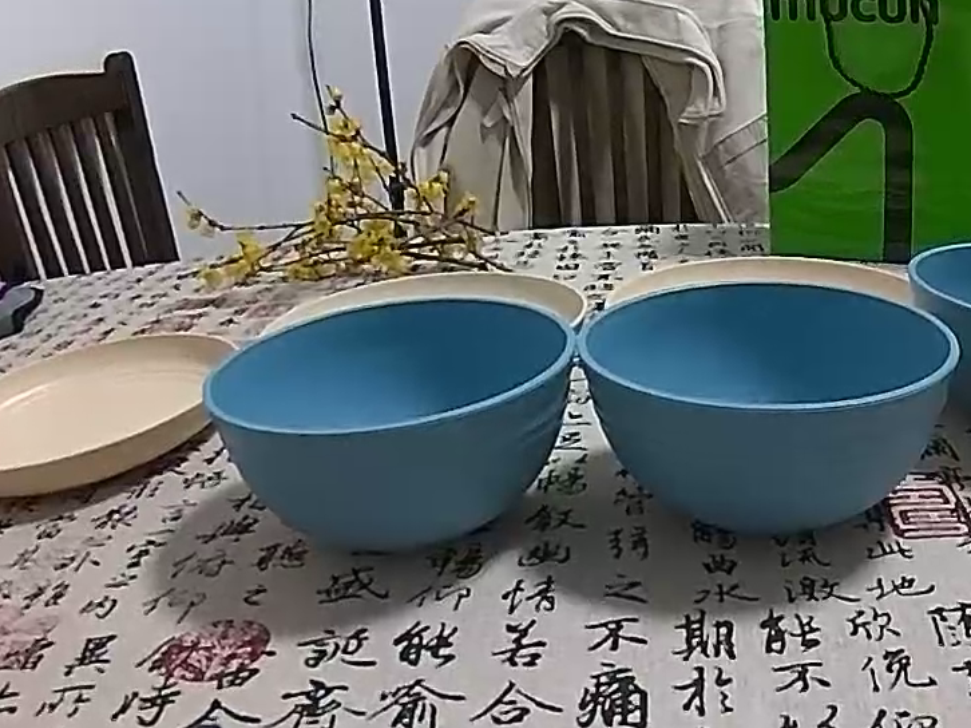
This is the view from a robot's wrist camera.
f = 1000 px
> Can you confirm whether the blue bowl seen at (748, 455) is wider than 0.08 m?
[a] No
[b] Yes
b
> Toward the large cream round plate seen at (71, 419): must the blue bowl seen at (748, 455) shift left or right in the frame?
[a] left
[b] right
a
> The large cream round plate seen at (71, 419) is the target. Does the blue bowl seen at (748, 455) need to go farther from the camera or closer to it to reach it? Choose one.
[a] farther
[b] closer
a
